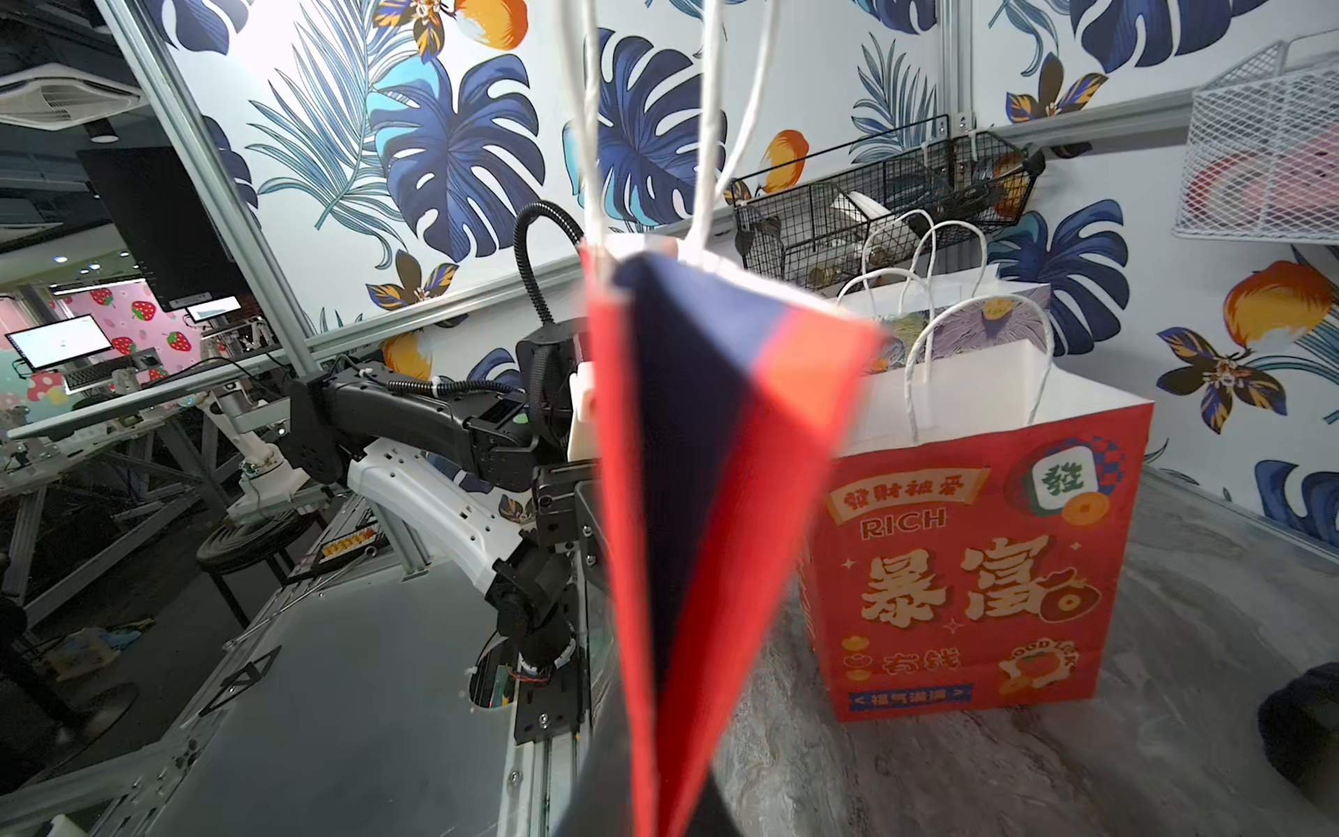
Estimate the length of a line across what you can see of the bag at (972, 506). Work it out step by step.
Actual size ≈ 38.9 cm
Endpoints: (930, 711), (1017, 296)
Size in the image = sqrt((1017 - 930)^2 + (711 - 296)^2) = 424 px
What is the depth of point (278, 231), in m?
0.634
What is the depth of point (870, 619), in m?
0.376
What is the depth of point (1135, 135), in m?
0.526
